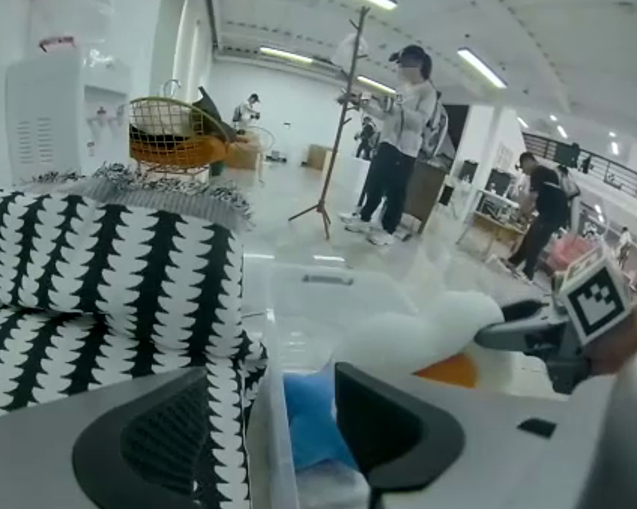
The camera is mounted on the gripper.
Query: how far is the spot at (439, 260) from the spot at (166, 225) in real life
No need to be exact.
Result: 2.2 m
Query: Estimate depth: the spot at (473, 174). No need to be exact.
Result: 4.7 m
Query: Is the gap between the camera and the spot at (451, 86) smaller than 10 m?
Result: Yes
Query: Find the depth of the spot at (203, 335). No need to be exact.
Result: 0.2 m
